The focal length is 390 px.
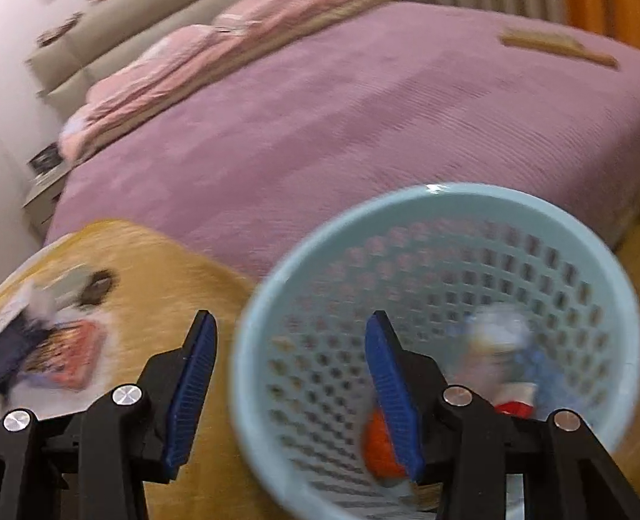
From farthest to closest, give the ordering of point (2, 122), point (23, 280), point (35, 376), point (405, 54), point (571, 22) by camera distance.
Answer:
1. point (2, 122)
2. point (571, 22)
3. point (405, 54)
4. point (23, 280)
5. point (35, 376)

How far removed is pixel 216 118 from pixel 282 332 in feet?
3.267

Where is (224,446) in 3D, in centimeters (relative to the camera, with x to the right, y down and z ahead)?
(-5.6, 11.6, 21.1)

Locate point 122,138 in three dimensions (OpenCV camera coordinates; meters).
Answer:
(-0.817, -0.497, 1.389)

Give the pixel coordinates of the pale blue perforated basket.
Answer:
[438,355]

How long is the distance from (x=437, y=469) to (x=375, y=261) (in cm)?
28.1

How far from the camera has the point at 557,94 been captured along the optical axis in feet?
2.053

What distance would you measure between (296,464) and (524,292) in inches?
9.52

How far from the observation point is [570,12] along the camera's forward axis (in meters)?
1.166

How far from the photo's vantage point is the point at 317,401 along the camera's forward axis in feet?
1.023

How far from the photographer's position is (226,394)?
9.38 inches

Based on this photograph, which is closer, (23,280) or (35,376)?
(35,376)

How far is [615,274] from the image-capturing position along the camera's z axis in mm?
198

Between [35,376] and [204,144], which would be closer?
[35,376]

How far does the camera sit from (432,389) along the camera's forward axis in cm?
8.7

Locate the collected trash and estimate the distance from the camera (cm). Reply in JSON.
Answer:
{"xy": [500, 355], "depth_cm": 35.9}

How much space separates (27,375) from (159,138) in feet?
3.593

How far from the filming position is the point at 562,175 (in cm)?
52.3

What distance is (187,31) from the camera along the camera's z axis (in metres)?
1.477
